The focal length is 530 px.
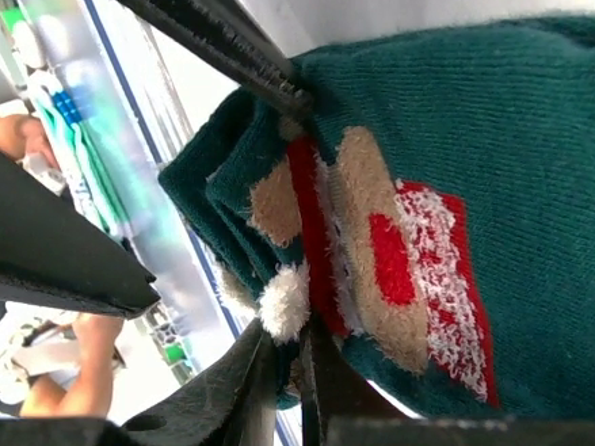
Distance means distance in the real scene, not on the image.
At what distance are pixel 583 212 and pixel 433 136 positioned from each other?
0.083 ft

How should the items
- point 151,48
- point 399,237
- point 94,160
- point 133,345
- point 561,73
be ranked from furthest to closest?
point 133,345 → point 94,160 → point 151,48 → point 399,237 → point 561,73

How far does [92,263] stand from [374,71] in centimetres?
7.6

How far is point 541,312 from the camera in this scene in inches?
2.98

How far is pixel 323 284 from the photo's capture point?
0.132m

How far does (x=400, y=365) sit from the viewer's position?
0.393 ft

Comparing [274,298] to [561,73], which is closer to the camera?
[561,73]

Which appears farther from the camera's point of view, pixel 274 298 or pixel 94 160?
pixel 94 160

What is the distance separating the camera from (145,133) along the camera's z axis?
31.1 cm

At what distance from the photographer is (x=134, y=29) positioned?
0.251 meters

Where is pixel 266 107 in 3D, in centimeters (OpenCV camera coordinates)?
(-0.7, -2.4, 11.4)

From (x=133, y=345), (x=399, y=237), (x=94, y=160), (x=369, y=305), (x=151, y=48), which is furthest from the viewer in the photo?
(x=133, y=345)

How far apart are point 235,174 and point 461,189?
0.052 metres

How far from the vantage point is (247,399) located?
0.086 m

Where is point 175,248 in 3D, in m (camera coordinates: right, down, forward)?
(-0.097, 0.021, 0.424)

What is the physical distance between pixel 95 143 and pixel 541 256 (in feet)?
1.918

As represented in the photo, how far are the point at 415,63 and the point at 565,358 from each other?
0.156 ft

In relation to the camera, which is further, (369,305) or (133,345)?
(133,345)

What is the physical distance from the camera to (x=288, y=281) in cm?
12.3

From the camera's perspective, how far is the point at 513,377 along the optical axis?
3.41 inches

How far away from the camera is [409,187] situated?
0.302 feet

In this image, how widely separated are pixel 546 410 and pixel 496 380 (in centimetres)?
1.0

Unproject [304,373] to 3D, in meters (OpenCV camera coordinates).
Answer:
(0.001, 0.031, 0.110)
